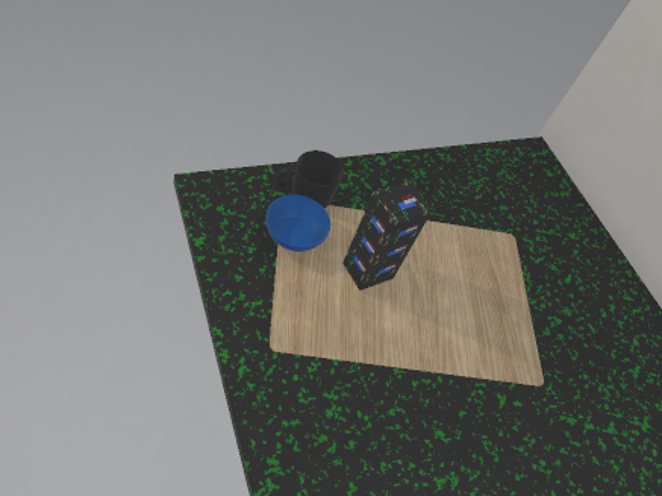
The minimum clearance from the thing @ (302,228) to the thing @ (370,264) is 42mm.
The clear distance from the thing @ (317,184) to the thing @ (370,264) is 111mm.
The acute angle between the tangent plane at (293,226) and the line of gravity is 90 degrees.
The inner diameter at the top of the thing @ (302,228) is 107mm.
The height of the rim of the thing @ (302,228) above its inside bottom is 38mm.
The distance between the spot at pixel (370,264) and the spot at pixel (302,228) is 162mm.
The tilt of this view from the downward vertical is 38 degrees.
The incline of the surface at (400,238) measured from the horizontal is 90 degrees.
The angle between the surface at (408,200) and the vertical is 90 degrees.
